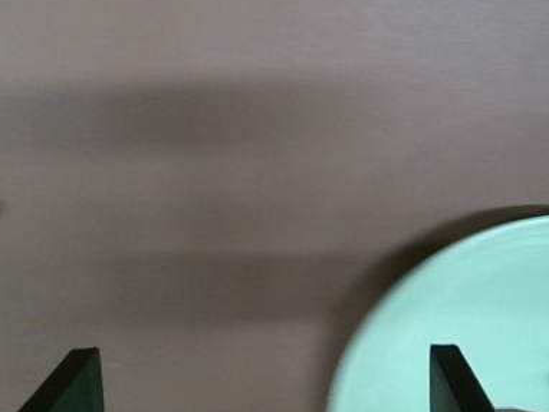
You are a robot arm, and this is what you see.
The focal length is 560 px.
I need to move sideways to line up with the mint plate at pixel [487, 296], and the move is 9.5 cm to the right.
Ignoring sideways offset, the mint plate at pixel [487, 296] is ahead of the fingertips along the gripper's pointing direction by 8.2 cm.
